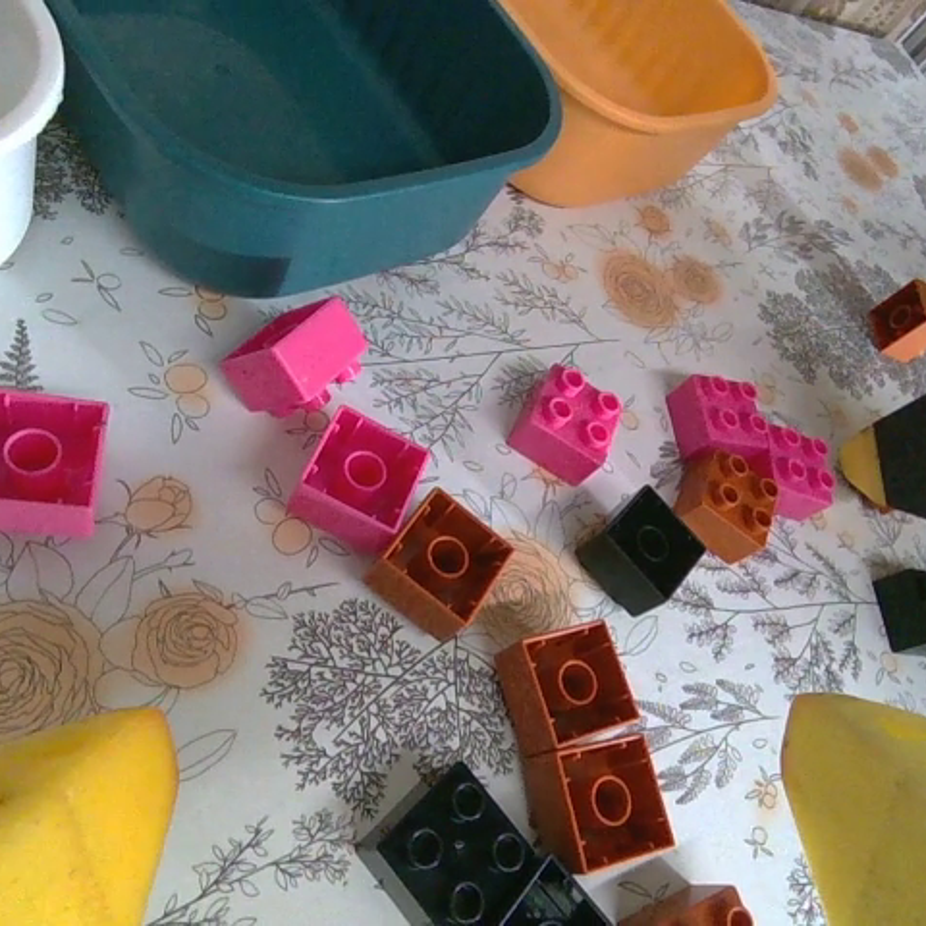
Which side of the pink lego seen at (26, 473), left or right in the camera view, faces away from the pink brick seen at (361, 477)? left
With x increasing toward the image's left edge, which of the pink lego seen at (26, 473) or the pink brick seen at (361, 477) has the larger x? the pink lego
